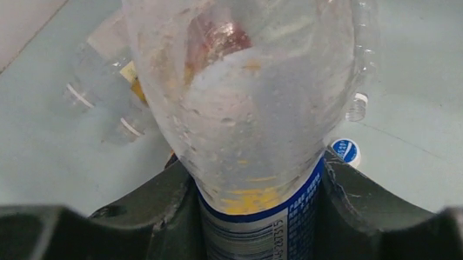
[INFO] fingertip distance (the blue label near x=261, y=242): 81 millimeters
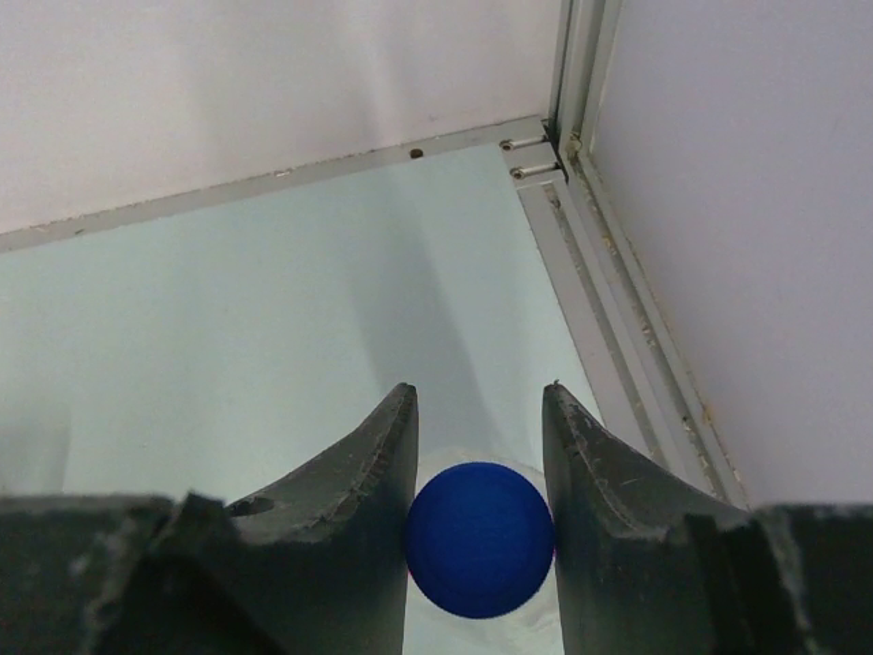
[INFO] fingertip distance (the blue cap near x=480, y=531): 48 millimeters
